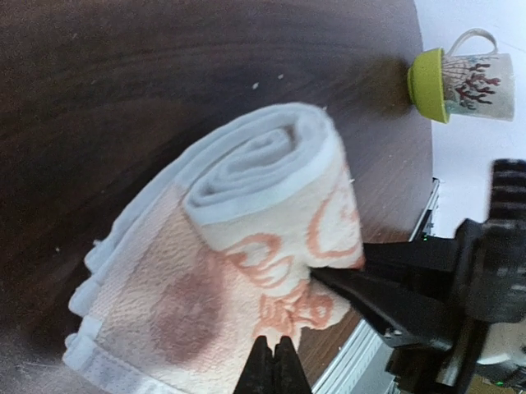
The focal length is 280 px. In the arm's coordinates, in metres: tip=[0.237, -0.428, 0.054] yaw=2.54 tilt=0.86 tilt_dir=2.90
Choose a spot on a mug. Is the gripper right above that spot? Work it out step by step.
Mug: pixel (477, 81)
Spot straight below the gripper: (228, 322)
Error right in the picture: about 0.306 m
Error up in the picture: about 0.178 m
Picture right, in the arm's axes = (cos(yaw), sin(yaw)) = (cos(2.54), sin(2.54)) = (-0.824, 0.566)
Picture up, in the arm's axes = (-sin(yaw), cos(yaw)) = (-0.566, -0.824)
Move = error right * picture right + error up * picture up = 0.306 * (-0.824, 0.566) + 0.178 * (-0.566, -0.824) = (-0.353, 0.027) m
Goal = tip + move = (0.237, -0.428) + (-0.353, 0.027) = (-0.116, -0.401) m
Distance to move = sqrt((-0.353)^2 + 0.027^2) = 0.354 m
Lined up (within 0.02 m)? 0.354 >= 0.02, so no
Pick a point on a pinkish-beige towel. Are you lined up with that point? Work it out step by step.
Pinkish-beige towel: pixel (200, 267)
Spot straight below the gripper: (228, 322)
Error right in the picture: about -0.009 m
Error up in the picture: about 0.028 m
Picture right, in the arm's axes = (cos(yaw), sin(yaw)) = (cos(2.54), sin(2.54)) = (-0.824, 0.566)
Picture up, in the arm's axes = (-sin(yaw), cos(yaw)) = (-0.566, -0.824)
Move = error right * picture right + error up * picture up = -0.009 * (-0.824, 0.566) + 0.028 * (-0.566, -0.824) = (-0.008, -0.028) m
Goal = tip + move = (0.237, -0.428) + (-0.008, -0.028) = (0.229, -0.456) m
Distance to move = sqrt((-0.008)^2 + (-0.028)^2) = 0.029 m
Lined up (within 0.02 m)? 0.029 >= 0.02, so no
